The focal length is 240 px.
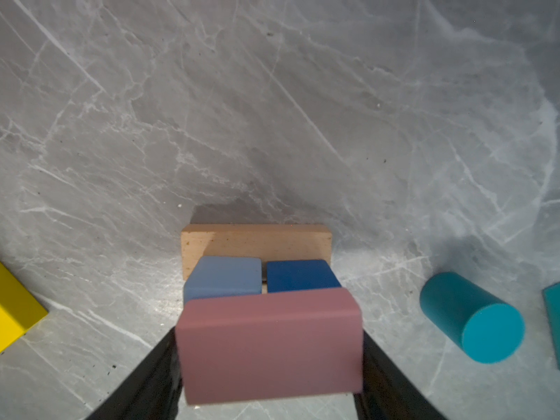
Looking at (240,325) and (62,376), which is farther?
(62,376)

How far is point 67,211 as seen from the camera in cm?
12.1

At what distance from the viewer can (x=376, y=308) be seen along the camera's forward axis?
0.14 meters

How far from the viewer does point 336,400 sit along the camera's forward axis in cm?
15.6

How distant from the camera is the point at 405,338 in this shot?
0.495 feet

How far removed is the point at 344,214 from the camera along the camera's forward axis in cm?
13.3

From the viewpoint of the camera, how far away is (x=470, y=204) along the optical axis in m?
0.14

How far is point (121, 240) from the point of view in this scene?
126 mm

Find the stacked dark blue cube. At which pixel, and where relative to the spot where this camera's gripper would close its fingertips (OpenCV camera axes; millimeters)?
(301,274), offset (16, -21, 12)

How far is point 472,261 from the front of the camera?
0.14 meters

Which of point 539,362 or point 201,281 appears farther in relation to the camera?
point 539,362

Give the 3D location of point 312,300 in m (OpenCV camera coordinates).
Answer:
(0.011, 0.029, 0.083)

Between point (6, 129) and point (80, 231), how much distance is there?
0.06 meters

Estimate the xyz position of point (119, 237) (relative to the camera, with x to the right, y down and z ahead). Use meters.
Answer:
(-0.089, 0.014, 0.125)

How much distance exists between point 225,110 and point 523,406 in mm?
256

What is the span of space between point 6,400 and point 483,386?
302 millimetres

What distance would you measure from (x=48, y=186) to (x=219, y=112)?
98mm

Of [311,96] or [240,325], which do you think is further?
[311,96]

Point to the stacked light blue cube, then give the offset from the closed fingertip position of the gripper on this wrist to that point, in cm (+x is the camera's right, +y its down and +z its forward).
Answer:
[223, 277], offset (-1.7, -2.2, 0.1)
